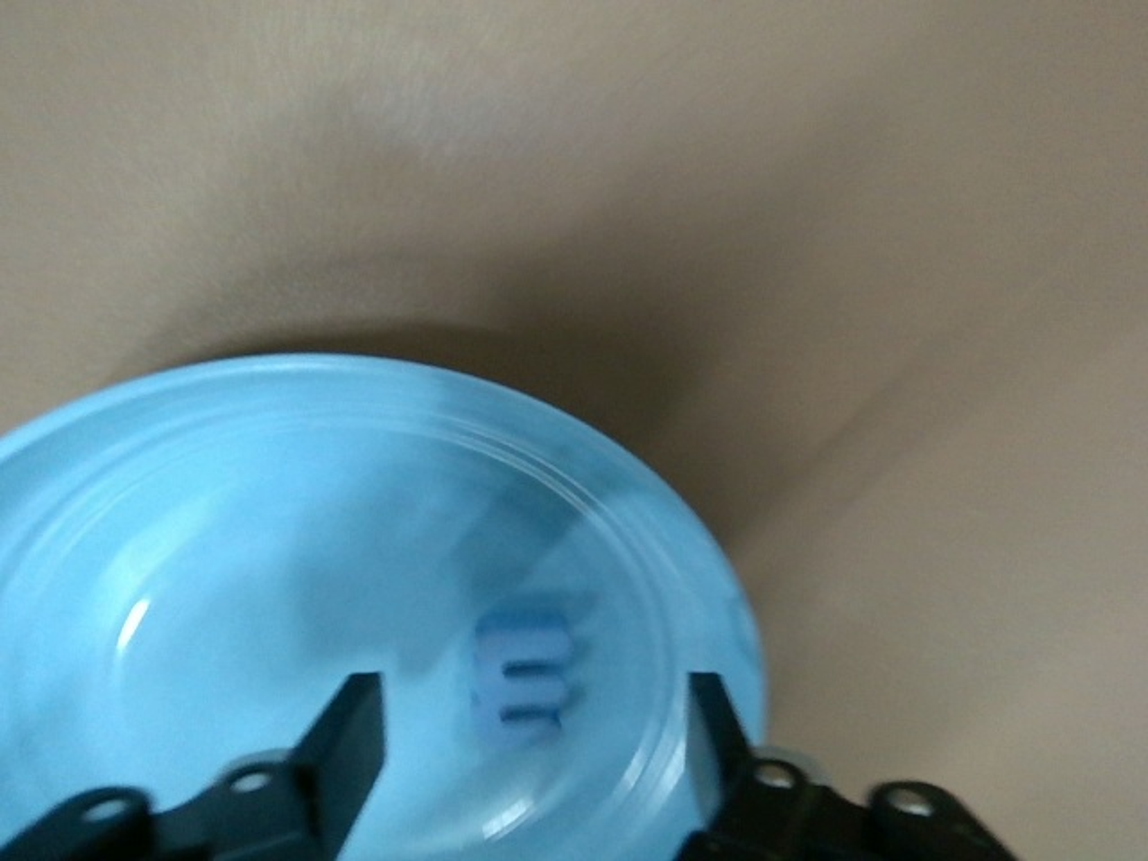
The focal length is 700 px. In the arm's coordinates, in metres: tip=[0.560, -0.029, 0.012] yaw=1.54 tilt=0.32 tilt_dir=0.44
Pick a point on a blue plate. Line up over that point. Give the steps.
Blue plate: pixel (237, 533)
Spot straight below the gripper: (531, 665)
Gap right in the picture: about -0.064 m
Gap up in the picture: about 0.043 m
Picture right, in the arm's axes = (cos(yaw), sin(yaw)) = (cos(1.54), sin(1.54)) = (0.031, 1.000)
Picture up, in the arm's axes = (-sin(yaw), cos(yaw)) = (-1.000, 0.031)
Move = gap right * picture right + gap up * picture up = -0.064 * (0.031, 1.000) + 0.043 * (-1.000, 0.031) = (-0.045, -0.063) m
Goal = tip + move = (0.560, -0.029) + (-0.045, -0.063) = (0.515, -0.092) m
Distance to move = sqrt((-0.045)^2 + (-0.063)^2) = 0.077 m
Lined up already (within 0.02 m)? 0.077 >= 0.02, so no
